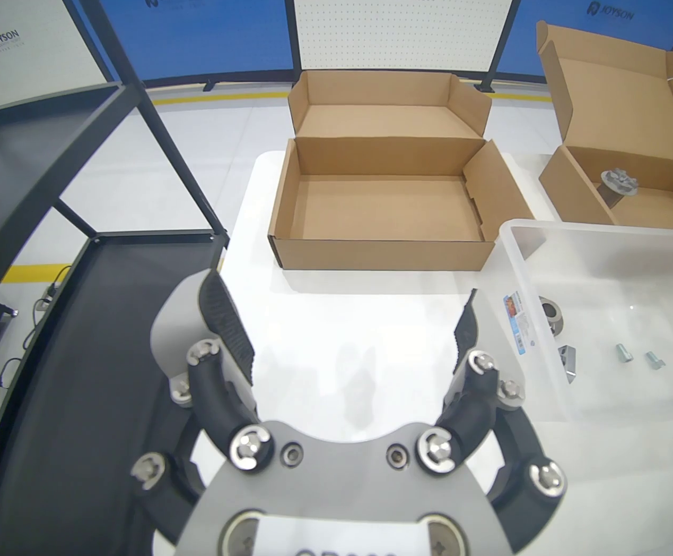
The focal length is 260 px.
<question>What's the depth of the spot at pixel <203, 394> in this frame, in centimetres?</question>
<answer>7.3</answer>
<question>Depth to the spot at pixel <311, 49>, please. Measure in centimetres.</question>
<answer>144.2</answer>
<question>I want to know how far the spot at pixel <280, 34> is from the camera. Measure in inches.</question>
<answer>53.7</answer>
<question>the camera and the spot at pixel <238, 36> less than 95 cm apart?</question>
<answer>No</answer>
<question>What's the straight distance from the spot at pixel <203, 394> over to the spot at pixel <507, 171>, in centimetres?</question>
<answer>42.8</answer>
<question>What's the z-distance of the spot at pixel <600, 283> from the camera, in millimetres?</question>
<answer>336</answer>
